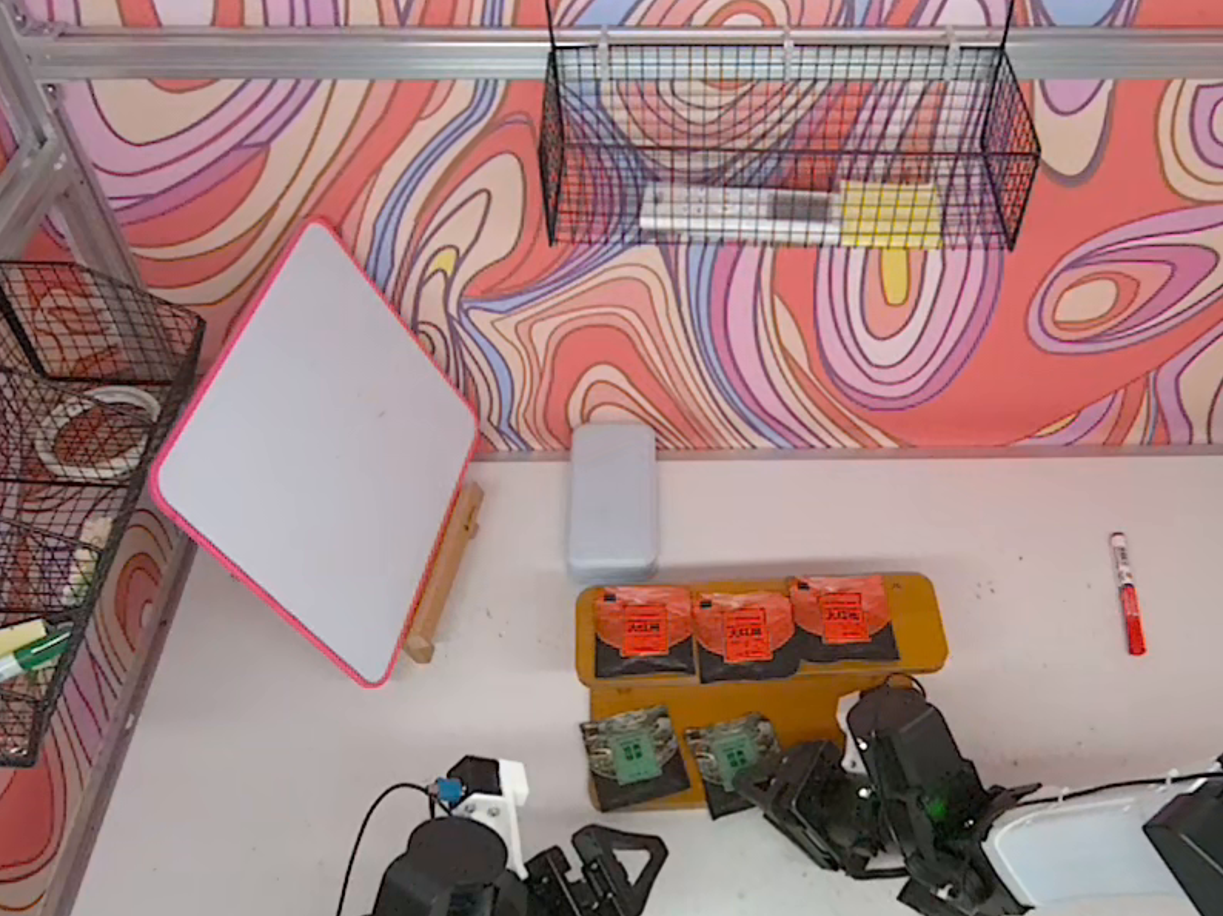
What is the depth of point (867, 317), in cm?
113.2
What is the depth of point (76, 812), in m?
1.014
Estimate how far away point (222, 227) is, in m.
1.048
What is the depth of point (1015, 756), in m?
0.997
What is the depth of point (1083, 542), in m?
1.148
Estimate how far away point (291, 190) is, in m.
1.024
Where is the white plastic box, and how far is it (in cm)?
(615, 465), 119.3 cm
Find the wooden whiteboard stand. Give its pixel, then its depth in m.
(448, 581), 1.054 m
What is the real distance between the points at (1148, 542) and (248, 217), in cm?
92.6
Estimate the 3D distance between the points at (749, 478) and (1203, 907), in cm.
75.0
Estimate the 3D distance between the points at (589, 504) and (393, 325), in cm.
25.9
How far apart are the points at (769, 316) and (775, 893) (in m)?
0.563
